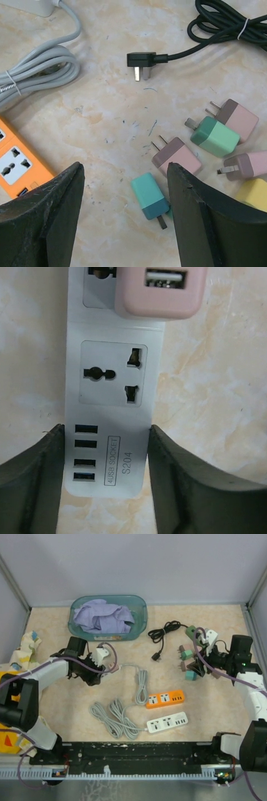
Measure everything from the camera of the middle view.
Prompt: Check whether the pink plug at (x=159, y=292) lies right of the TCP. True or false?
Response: true

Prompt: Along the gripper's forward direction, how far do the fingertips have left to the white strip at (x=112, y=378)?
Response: roughly 8 mm

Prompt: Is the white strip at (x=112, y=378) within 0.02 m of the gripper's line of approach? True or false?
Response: false

